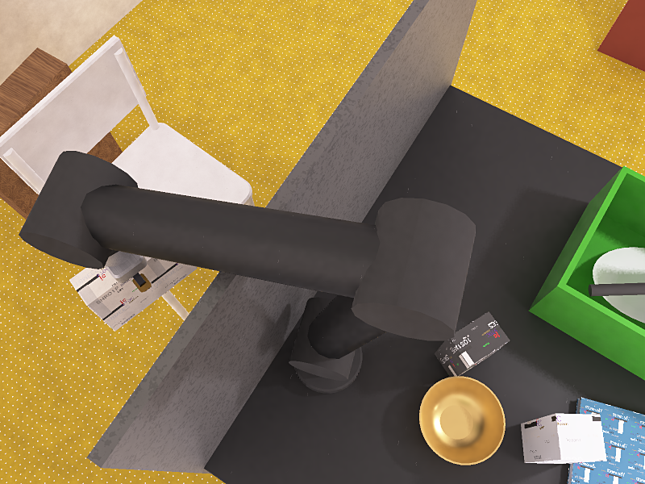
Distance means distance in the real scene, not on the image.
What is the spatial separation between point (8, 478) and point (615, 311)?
6.181 ft

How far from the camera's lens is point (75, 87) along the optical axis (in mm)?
1506

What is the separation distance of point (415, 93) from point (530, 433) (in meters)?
0.67

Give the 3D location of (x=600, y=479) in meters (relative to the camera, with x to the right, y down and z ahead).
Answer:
(0.515, 0.440, 1.098)

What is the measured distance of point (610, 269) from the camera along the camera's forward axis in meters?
1.24

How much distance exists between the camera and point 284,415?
1167mm

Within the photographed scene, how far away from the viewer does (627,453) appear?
1114 millimetres

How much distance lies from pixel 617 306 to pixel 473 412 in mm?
347

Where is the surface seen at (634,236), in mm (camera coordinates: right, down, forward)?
(683, -11, 1295)

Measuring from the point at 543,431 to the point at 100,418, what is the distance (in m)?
1.51

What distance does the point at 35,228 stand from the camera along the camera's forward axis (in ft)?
2.29

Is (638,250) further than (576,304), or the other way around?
(638,250)

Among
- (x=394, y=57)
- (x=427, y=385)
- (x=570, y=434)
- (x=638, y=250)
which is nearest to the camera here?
(x=394, y=57)

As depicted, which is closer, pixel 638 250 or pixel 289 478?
pixel 289 478

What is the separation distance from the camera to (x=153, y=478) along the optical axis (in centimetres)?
192.7

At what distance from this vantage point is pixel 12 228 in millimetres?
2265

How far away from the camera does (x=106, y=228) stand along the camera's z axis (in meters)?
0.70
